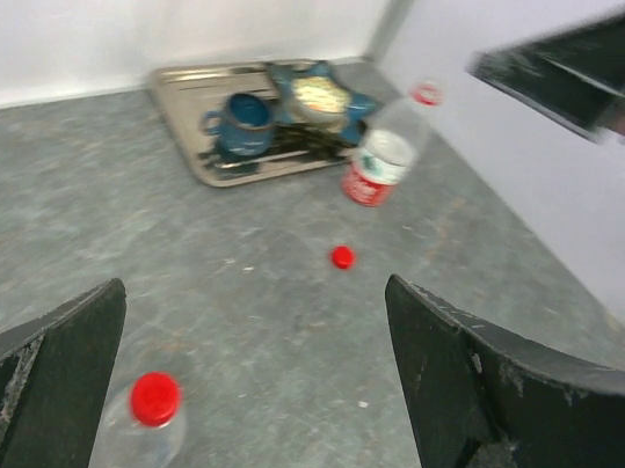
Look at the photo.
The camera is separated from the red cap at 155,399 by 27.9 centimetres.
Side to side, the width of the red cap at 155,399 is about 3.0 centimetres.
